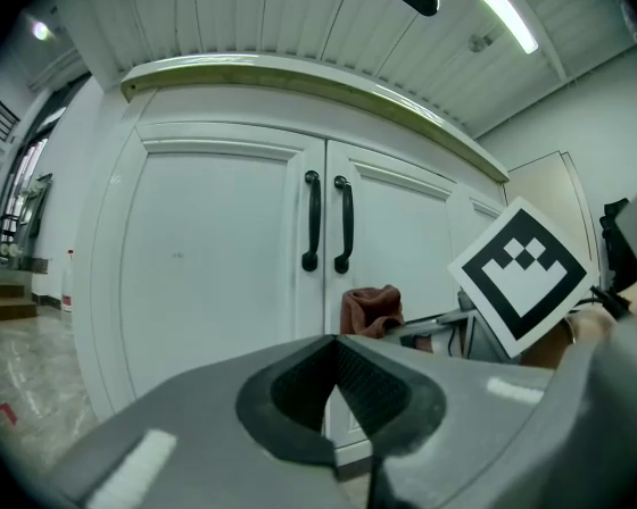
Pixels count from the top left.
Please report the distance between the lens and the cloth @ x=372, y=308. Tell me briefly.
The cloth @ x=372, y=308 sits 17 cm from the camera.
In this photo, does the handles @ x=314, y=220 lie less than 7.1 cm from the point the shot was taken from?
no
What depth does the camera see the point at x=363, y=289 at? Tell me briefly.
The depth of the point at x=363, y=289 is 18 cm.
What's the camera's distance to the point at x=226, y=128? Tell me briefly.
The point at x=226, y=128 lies at roughly 18 cm from the camera.
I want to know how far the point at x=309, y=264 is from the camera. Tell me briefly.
The point at x=309, y=264 lies at roughly 19 cm from the camera.
